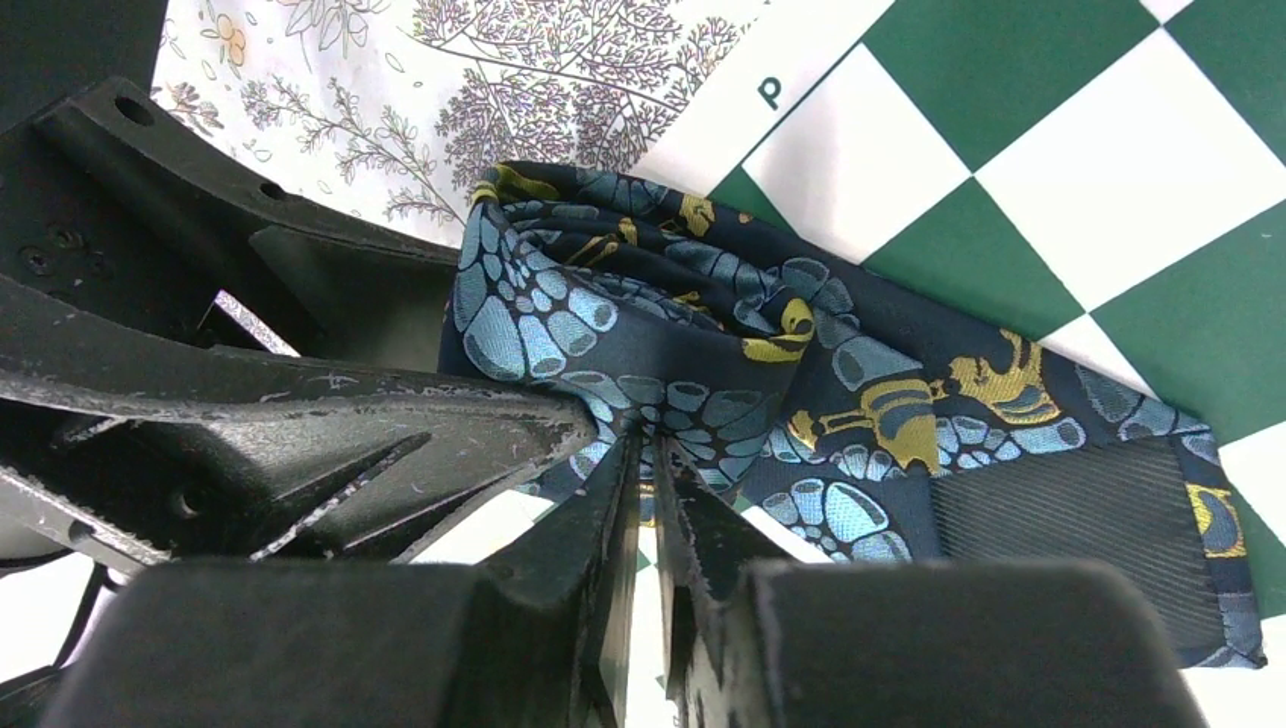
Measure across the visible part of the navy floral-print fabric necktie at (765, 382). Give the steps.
Real size: about 16.4 cm
Edge pixels: (450, 301), (1231, 504)
Size in pixels = sqrt((1231 - 450)^2 + (504 - 301)^2) = 807 px
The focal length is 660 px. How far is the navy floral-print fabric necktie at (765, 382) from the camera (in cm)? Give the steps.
Distance from the camera = focal length * real size / size in pixels = 660 * 16.4 / 807 = 13.4 cm
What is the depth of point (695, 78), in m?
0.158
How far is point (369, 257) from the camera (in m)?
0.163
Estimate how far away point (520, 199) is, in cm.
15.1
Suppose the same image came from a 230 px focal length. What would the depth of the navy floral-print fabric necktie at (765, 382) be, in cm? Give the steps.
Distance from the camera = focal length * real size / size in pixels = 230 * 16.4 / 807 = 4.7 cm
